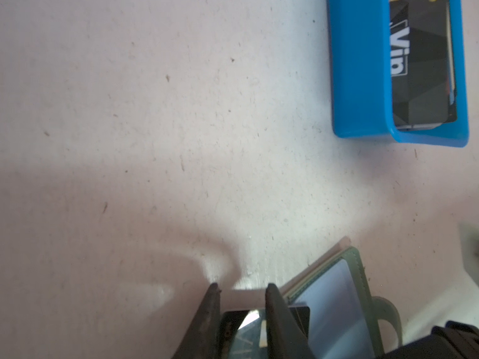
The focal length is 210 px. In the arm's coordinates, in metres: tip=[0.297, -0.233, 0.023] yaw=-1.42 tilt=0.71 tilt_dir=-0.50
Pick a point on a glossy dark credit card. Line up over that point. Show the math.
Glossy dark credit card: at (243, 338)
Where the gripper would land: (229, 288)
Error right in the image ≈ 0.005 m
Error up in the image ≈ -0.021 m
Image right, in the arm's axes = (cos(yaw), sin(yaw)) = (cos(-1.42), sin(-1.42)) = (0.150, -0.989)
Image up, in the arm's axes = (-sin(yaw), cos(yaw)) = (0.989, 0.150)
Move = error right * image right + error up * image up = 0.005 * (0.150, -0.989) + (-0.021) * (0.989, 0.150) = (-0.020, -0.008) m
Target = tip + move = (0.297, -0.233) + (-0.020, -0.008) = (0.277, -0.241) m
Length of the move = sqrt((-0.020)^2 + (-0.008)^2) = 0.022 m
Lined up before moving (within 0.02 m)? 0.022 >= 0.02, so no
